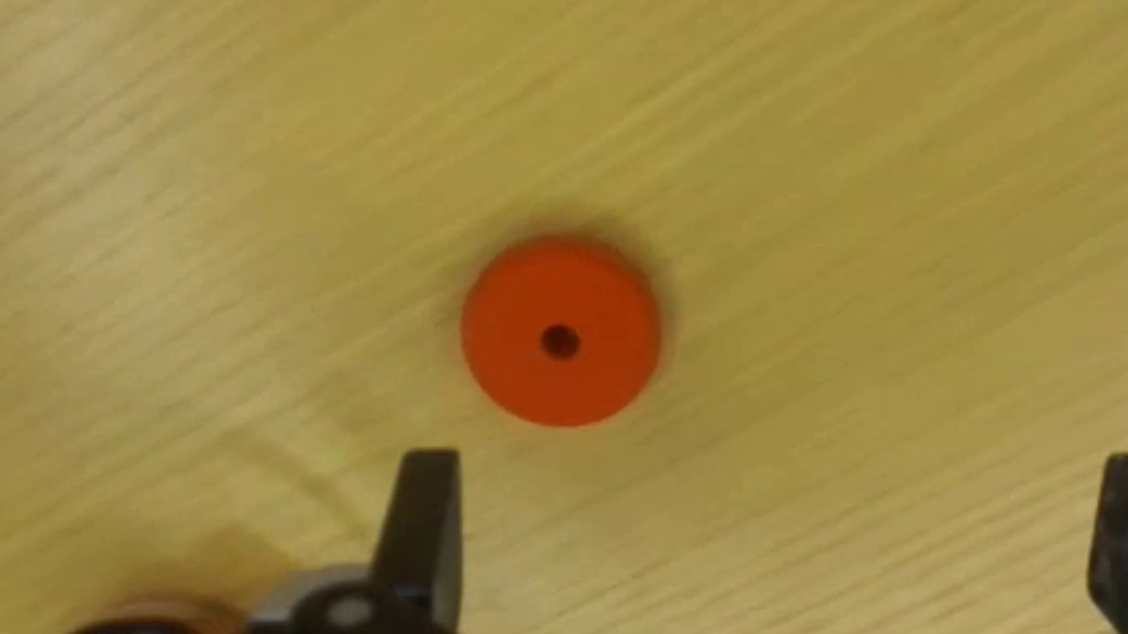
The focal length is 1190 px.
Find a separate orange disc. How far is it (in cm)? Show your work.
Pixel: (557, 317)
Edges: (462, 332), (661, 332)
Apparent span = 661 - 462 = 199 px
True span ≈ 3.7 cm
Depth = focal length * true span / apparent span = 1190 * 3.7 / 199 = 22.1 cm
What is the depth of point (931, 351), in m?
0.226
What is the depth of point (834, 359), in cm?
22.8
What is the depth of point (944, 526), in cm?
24.2
